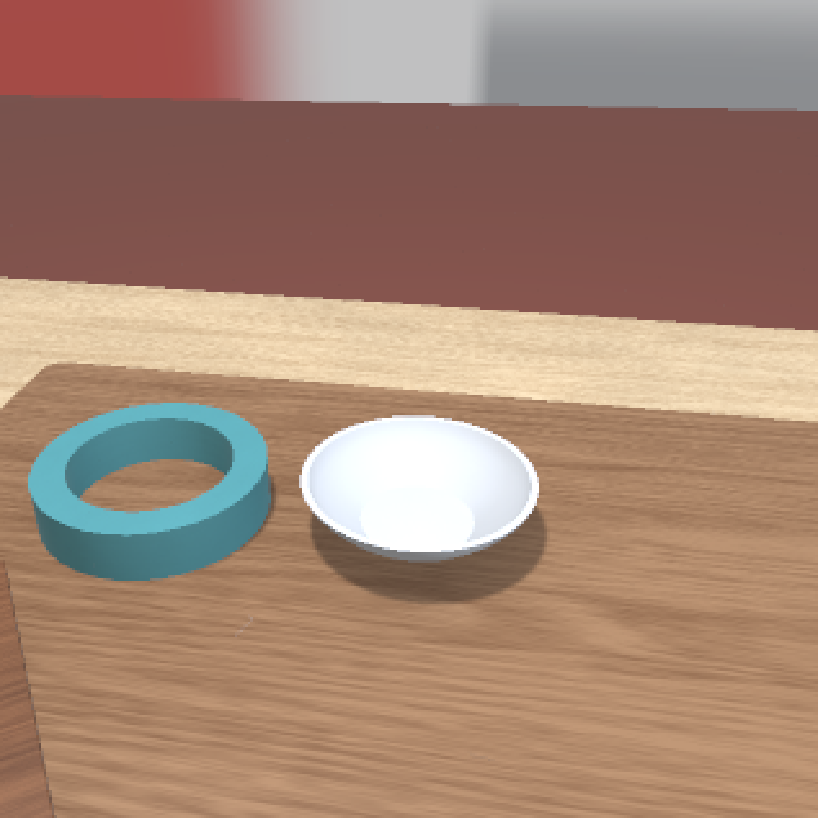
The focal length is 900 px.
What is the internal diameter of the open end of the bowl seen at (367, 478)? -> 9.5cm
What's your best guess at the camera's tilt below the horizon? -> 30 degrees
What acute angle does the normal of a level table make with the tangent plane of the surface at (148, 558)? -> 0 degrees
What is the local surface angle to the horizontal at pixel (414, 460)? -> 41 degrees
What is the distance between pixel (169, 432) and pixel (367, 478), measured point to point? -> 10.3cm
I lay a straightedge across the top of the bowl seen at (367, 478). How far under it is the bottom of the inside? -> 2.3cm
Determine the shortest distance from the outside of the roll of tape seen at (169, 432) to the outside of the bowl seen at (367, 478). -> 1.7cm
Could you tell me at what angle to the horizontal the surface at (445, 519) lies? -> 0 degrees
